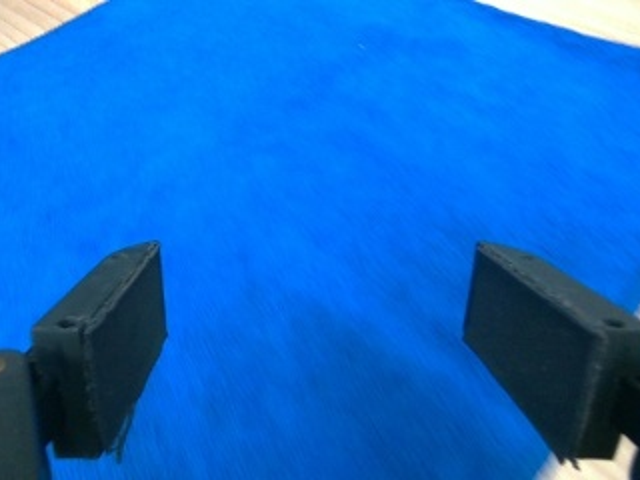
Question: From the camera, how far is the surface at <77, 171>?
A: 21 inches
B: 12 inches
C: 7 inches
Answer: C

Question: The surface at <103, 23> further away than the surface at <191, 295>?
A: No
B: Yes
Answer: B

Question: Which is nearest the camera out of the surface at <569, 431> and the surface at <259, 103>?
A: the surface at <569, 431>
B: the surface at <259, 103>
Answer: A

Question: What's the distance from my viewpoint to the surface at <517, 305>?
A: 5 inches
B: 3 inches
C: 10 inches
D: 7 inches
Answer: B

